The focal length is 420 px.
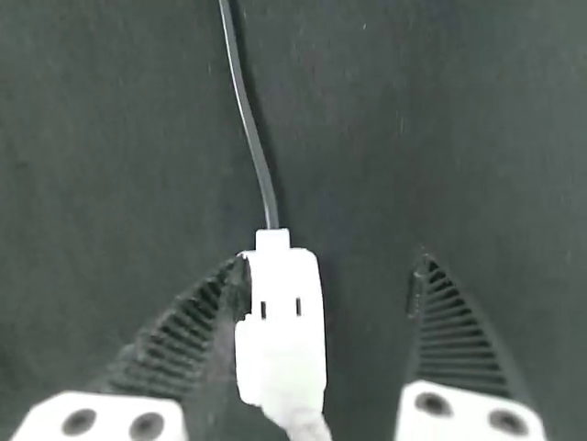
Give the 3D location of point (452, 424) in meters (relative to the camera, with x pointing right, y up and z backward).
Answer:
(0.028, -0.036, -0.072)

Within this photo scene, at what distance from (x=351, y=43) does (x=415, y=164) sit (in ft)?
0.169

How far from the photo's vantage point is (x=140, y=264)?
0.140m

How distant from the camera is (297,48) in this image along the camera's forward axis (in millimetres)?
151

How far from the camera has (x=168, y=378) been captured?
3.28 inches

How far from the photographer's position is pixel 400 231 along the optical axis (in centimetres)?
16.0

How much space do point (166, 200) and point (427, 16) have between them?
121 mm

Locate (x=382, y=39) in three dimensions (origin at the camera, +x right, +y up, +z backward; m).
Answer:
(0.035, 0.066, -0.158)

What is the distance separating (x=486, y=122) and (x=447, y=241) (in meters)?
0.050

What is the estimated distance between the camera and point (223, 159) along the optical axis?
5.74 inches

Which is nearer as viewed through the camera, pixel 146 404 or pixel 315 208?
pixel 146 404

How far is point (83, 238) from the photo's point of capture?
0.448ft

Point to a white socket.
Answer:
(280,322)

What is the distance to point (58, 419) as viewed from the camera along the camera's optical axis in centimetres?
7.2

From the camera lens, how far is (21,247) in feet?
0.435

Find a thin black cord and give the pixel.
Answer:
[248, 119]

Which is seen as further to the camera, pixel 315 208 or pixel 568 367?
pixel 568 367

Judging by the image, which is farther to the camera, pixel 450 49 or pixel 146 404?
pixel 450 49

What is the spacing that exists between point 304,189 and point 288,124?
0.080 feet
